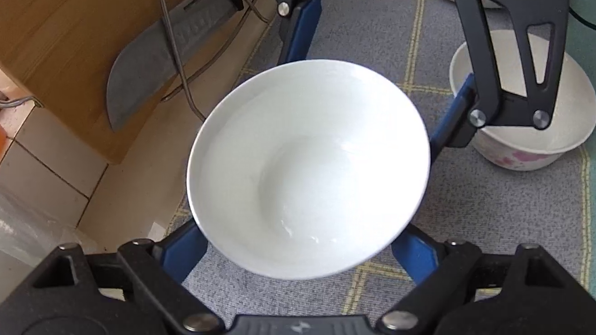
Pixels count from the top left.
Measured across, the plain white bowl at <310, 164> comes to 10 centimeters.
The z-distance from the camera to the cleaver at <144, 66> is 24 centimeters.
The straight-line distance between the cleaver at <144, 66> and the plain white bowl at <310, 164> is 16 centimeters.
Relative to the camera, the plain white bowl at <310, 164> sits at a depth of 18 centimeters.
